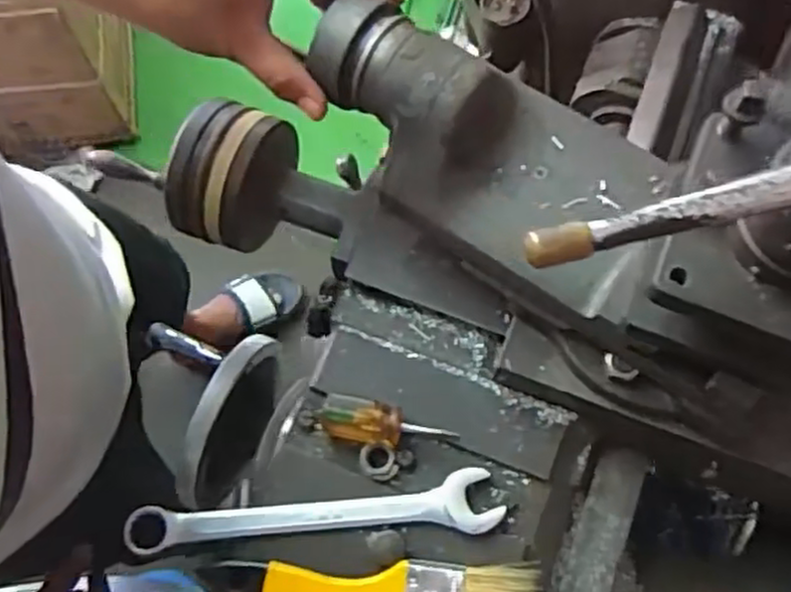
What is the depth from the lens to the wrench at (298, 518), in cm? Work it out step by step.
Edges: (124, 530), (505, 506)
Actual size across the line of sight ≈ 23.1 cm
Size in pixels = sqrt((505 - 124)^2 + (530 - 506)^2) = 382 px
Focal length ≈ 740 px
Depth = focal length * actual size / size in pixels = 740 * 23.1 / 382 = 44.7 cm
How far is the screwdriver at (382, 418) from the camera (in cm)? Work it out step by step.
Edges: (310, 411), (458, 440)
Actual size across the line of sight ≈ 9.4 cm
Size in pixels = sqrt((458 - 310)^2 + (440 - 411)^2) = 151 px
Depth = focal length * actual size / size in pixels = 740 * 9.4 / 151 = 46.1 cm
